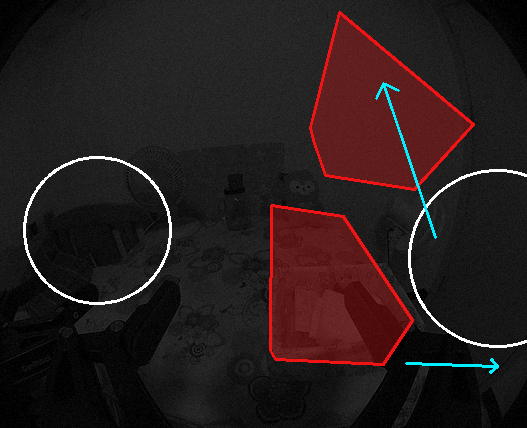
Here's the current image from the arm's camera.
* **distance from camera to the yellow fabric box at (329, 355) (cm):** 17.6
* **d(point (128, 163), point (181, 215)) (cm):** 35.6
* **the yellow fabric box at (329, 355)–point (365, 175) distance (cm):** 78.4
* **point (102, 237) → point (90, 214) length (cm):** 14.3
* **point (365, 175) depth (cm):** 77.0
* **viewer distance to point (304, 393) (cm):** 20.1
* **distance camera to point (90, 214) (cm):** 76.2
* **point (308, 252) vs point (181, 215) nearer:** point (308, 252)
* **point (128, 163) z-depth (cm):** 51.4
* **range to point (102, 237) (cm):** 81.9
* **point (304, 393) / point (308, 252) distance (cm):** 37.5
